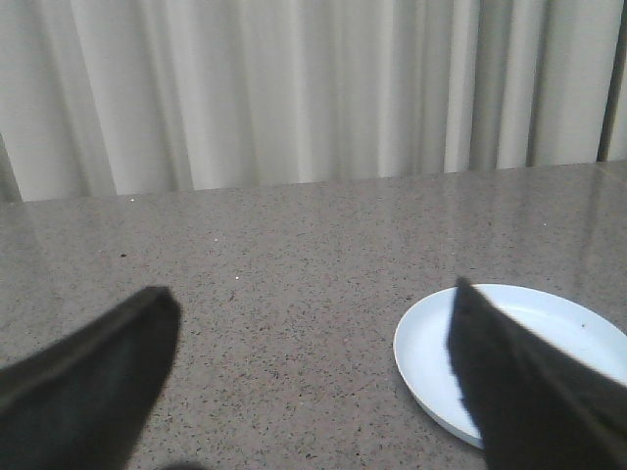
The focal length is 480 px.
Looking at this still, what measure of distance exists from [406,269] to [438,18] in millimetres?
396

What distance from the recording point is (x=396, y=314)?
17.96 inches

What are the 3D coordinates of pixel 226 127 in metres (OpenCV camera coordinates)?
(-0.138, -0.135, 0.756)

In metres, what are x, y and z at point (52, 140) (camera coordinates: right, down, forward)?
(-0.409, -0.114, 0.757)

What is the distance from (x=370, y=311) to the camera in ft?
1.519

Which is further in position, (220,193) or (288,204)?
(220,193)

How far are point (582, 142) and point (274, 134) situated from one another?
49.2 cm

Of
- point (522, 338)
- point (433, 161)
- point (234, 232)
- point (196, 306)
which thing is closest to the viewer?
point (522, 338)

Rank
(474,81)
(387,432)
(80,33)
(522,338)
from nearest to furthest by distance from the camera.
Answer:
(522,338), (387,432), (80,33), (474,81)

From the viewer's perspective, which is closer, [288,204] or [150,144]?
[288,204]

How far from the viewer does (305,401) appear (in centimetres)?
36.7

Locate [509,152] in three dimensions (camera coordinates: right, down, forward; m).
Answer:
(0.317, -0.099, 0.783)

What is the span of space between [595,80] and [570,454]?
2.636 ft

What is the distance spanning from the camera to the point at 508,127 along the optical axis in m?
0.768

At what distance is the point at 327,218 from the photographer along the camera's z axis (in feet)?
2.143

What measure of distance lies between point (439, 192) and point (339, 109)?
0.670ft

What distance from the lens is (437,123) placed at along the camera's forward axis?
0.770 m

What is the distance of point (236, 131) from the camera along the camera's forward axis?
2.509 feet

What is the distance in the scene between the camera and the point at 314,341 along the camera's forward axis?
1.407 ft

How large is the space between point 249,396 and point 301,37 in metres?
0.505

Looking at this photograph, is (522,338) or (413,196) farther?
(413,196)

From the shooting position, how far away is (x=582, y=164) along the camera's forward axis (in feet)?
2.519

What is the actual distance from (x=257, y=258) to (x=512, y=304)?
0.926 ft
